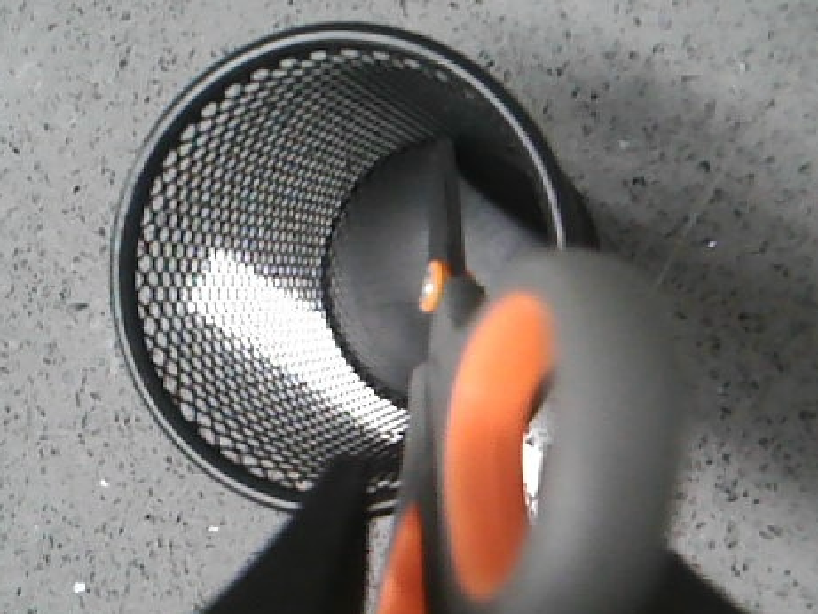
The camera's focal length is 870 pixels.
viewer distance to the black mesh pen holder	20.7 cm.
